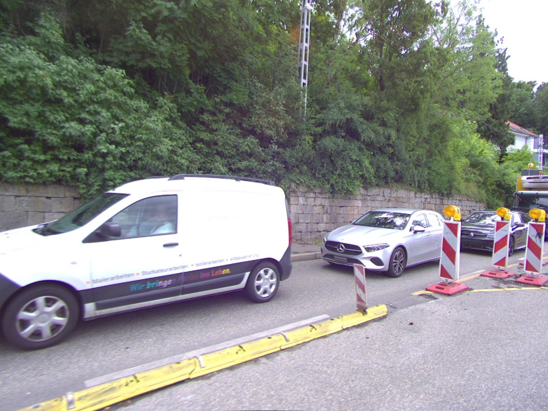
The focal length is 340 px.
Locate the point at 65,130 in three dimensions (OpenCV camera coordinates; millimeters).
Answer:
(-3964, -1366, 6354)

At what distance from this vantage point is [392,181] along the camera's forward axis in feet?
49.9

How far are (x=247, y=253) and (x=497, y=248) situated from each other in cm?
643

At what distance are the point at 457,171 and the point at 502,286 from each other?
1399 cm

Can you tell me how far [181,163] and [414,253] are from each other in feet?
19.7

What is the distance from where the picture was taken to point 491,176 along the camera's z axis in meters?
24.4

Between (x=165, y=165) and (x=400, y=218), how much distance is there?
6.74m

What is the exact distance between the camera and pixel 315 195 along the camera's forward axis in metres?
11.7

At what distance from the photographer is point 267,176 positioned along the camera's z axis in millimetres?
10282

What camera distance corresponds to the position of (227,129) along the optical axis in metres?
10.0

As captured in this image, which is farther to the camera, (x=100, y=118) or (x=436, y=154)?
(x=436, y=154)

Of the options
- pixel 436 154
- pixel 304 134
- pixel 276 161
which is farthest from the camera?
pixel 436 154

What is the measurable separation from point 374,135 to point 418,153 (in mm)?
4675

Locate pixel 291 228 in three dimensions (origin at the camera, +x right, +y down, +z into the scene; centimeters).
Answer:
(28, 36, 543)

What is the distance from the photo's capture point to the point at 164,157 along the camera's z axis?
816 centimetres

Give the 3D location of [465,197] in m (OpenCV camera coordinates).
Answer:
(11.55, -0.46, 20.61)

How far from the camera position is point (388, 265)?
7.24m

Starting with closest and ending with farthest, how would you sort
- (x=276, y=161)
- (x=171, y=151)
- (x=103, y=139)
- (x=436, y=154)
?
(x=103, y=139), (x=171, y=151), (x=276, y=161), (x=436, y=154)

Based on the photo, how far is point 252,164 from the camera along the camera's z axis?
999cm

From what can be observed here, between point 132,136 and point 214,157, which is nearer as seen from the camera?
point 132,136

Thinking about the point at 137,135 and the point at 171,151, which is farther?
the point at 171,151

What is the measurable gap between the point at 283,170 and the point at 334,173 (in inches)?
79.6

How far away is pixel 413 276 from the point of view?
734 centimetres
